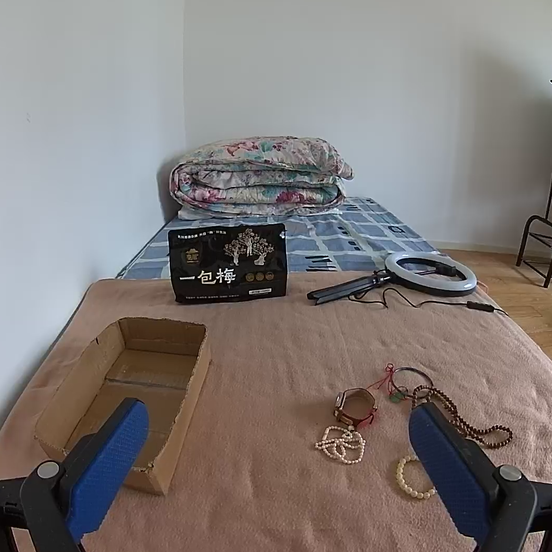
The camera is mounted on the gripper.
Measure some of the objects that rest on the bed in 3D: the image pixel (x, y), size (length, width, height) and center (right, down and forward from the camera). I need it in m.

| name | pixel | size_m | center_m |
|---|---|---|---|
| brown wristwatch | [354, 407] | [0.061, 0.051, 0.020] | [0.104, 0.169, 0.385] |

